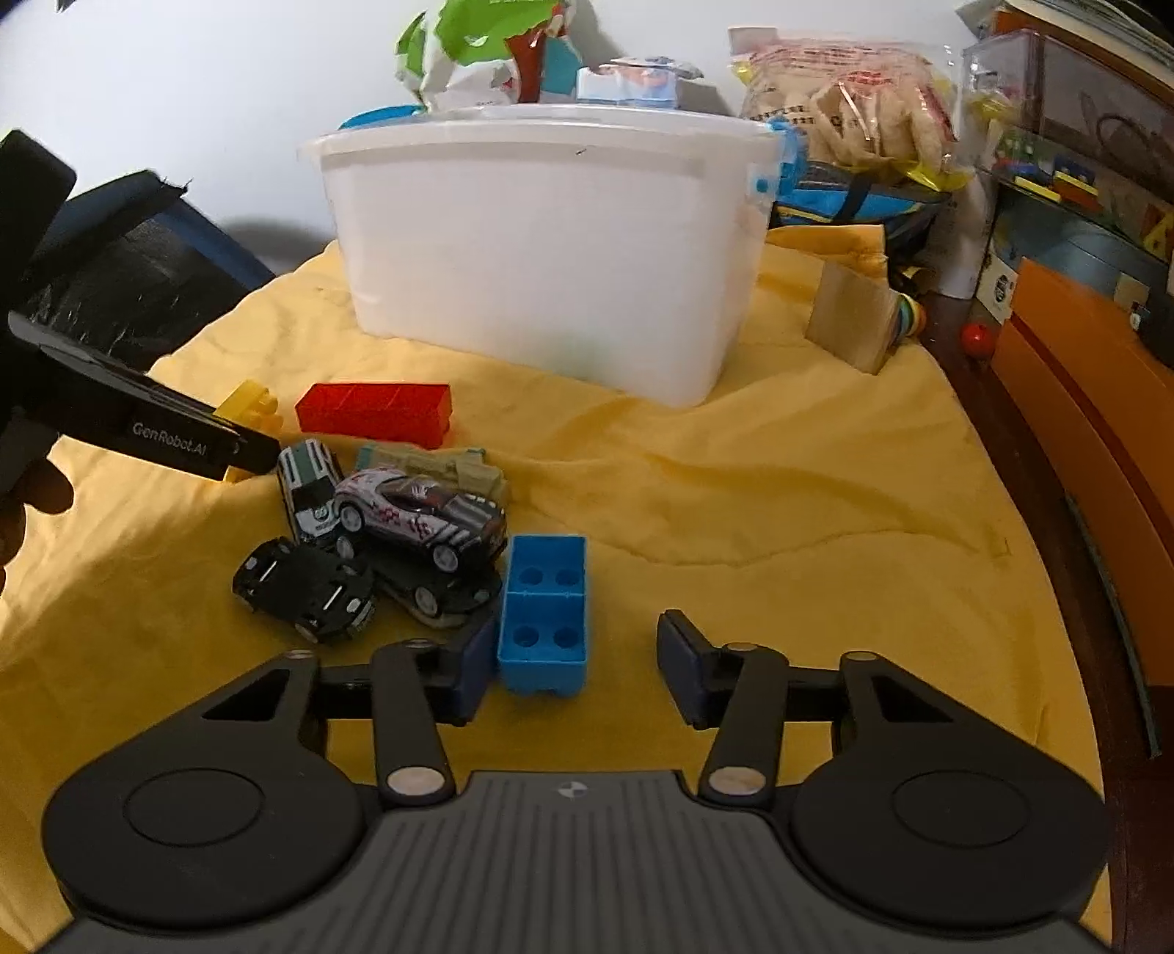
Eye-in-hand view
1. Ranked by vertical place in the image, with rank 1 nearest the top edge, which of the wooden block at (855, 319) or the blue brick at (544, 613) has the lower-numbered rank?
A) the blue brick
B) the wooden block
B) the wooden block
2. Comparing closeness to the camera, which of these claims is a mistake: the wooden block at (855, 319) is nearer or the blue brick at (544, 613) is nearer?
A) the wooden block is nearer
B) the blue brick is nearer
A) the wooden block is nearer
3. For a narrow frame that holds only half the photo, left or right, which half should go in so the wooden block at (855, 319) is excluded?
A) left
B) right
A) left
4. Would a gripper nudging the wooden block at (855, 319) straight to the image's vertical midline push it right or left?
A) left
B) right
A) left
